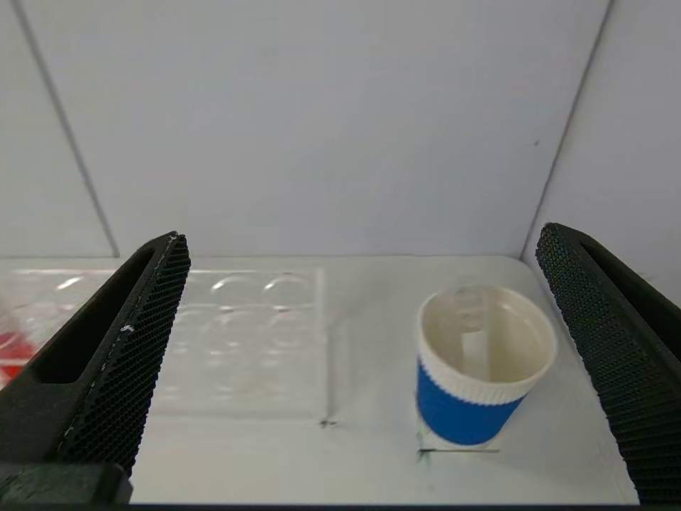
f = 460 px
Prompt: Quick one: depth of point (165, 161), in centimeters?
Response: 38.3cm

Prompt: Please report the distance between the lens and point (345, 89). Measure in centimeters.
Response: 34.9cm

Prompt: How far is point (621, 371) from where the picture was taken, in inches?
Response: 3.5in

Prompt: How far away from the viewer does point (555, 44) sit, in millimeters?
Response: 333mm

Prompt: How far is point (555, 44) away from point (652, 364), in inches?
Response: 12.6in

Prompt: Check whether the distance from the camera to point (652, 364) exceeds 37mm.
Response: yes

